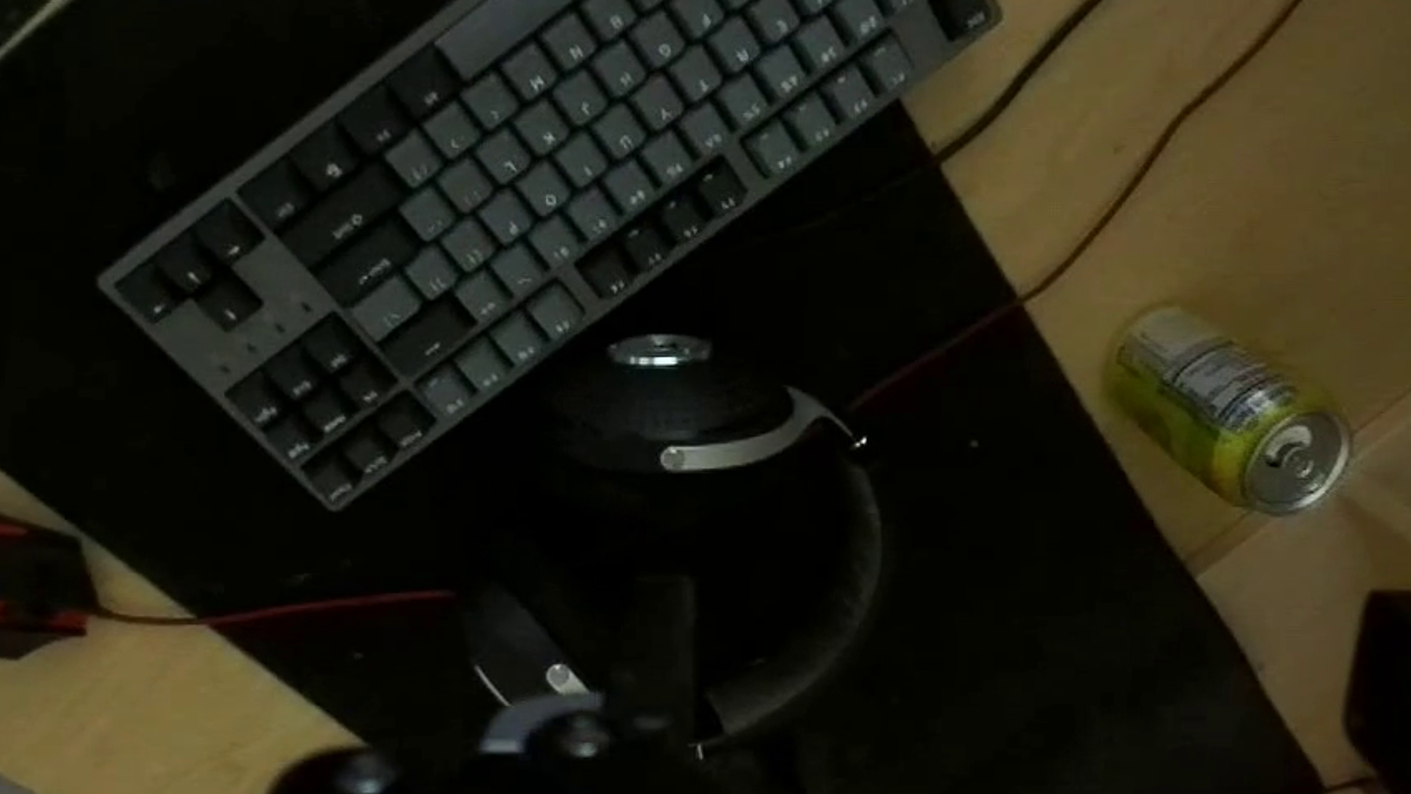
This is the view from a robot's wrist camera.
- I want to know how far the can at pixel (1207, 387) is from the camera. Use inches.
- 21.9 inches
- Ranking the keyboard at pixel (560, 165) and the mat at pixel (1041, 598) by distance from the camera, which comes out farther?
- the mat
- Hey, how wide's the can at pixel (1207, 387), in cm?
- 6.1 centimeters
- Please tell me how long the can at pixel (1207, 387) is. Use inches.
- 5.0 inches
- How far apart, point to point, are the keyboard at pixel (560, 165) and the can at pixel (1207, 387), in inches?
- 11.9 inches
